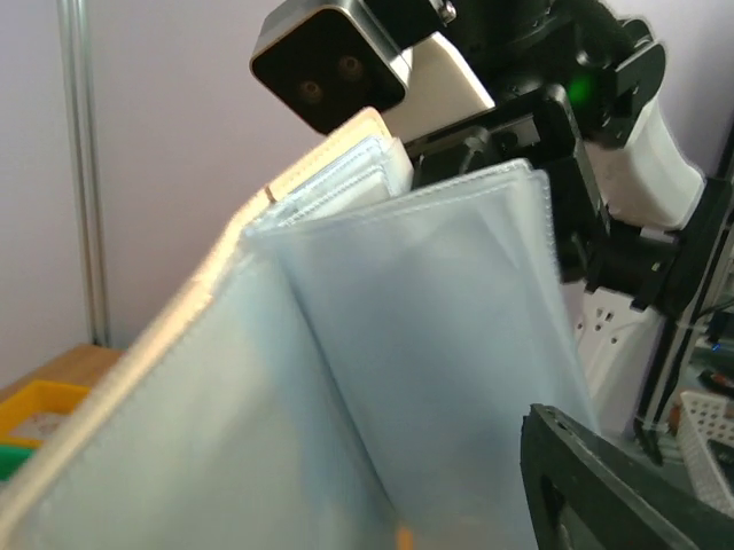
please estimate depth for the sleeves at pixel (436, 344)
0.109 m
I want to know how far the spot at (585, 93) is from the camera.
0.236 m
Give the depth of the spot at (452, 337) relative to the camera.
0.108 m
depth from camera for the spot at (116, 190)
0.795 m
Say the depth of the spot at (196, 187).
0.768 m
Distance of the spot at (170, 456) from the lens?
0.075 m
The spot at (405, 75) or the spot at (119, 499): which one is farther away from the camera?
The spot at (405, 75)
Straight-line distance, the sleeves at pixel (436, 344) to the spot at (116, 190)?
0.840 m
